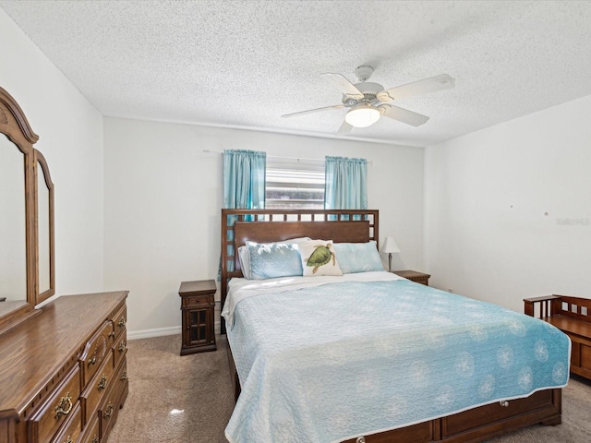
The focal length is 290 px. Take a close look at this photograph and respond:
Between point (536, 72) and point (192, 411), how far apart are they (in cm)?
367

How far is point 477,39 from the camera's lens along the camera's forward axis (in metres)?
1.84

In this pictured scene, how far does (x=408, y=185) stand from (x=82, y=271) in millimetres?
4382

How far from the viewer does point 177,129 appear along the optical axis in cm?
355

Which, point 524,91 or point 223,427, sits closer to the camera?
point 223,427

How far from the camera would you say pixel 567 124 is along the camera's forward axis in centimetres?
286

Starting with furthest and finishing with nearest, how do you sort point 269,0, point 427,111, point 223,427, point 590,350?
point 427,111, point 590,350, point 223,427, point 269,0

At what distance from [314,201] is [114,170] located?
2497 mm

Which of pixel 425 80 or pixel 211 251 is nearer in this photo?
pixel 425 80

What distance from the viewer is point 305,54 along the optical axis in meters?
2.04

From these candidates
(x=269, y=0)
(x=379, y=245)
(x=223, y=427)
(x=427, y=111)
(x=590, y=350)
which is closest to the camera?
(x=269, y=0)

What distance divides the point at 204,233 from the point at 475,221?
3.53m

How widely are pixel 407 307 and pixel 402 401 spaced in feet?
2.49

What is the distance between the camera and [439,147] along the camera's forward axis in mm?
4465

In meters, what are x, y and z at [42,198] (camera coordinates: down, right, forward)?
(-0.15, -1.68, 1.93)

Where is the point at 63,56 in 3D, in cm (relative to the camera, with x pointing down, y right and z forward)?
(-119, -167, 210)

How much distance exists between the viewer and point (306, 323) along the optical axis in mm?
1894

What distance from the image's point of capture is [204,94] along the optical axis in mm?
2717

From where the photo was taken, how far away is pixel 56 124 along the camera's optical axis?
223 centimetres

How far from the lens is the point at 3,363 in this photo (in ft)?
3.66

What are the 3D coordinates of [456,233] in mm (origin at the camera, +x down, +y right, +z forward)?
(164, 2296, 4148)

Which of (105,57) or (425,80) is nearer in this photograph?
(425,80)

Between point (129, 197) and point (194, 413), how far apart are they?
7.94ft
